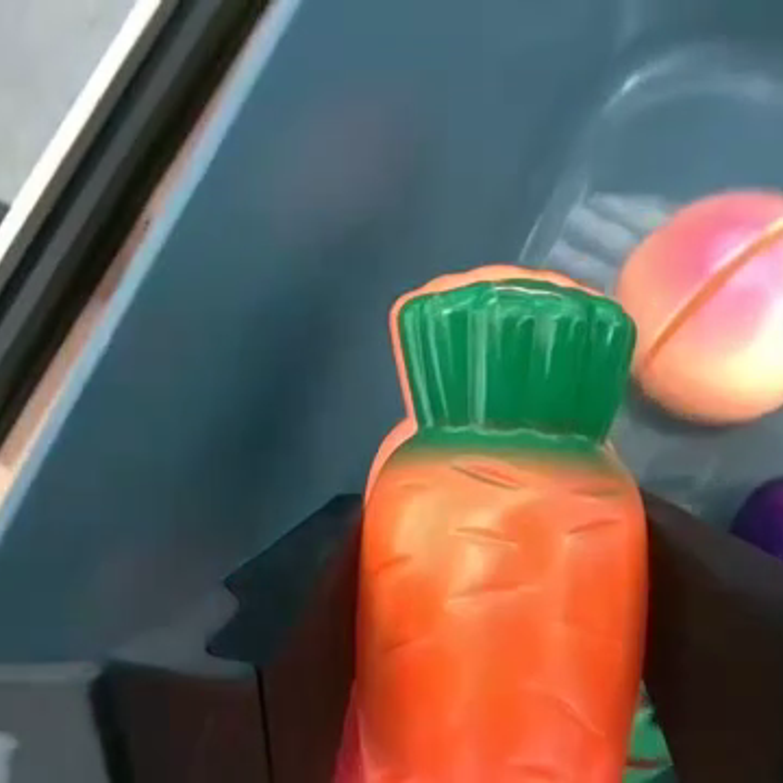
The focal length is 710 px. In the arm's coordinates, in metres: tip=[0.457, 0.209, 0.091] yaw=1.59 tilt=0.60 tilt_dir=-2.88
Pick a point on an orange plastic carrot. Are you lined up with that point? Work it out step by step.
Orange plastic carrot: at (494, 577)
Where the gripper would land if lowered vertically: (485, 521)
Error right in the picture: about 0.003 m
Error up in the picture: about -0.008 m
Picture right, in the arm's axes = (cos(yaw), sin(yaw)) = (cos(1.59), sin(1.59)) = (-0.019, 1.000)
Picture up, in the arm's axes = (-sin(yaw), cos(yaw)) = (-1.000, -0.019)
Move = error right * picture right + error up * picture up = 0.003 * (-0.019, 1.000) + (-0.008) * (-1.000, -0.019) = (0.008, 0.003) m
Goal = tip + move = (0.457, 0.209) + (0.008, 0.003) = (0.465, 0.212) m
Length of the move = sqrt(0.008^2 + 0.003^2) = 0.009 m
Lined up (within 0.02 m)? 0.009 < 0.02, so yes
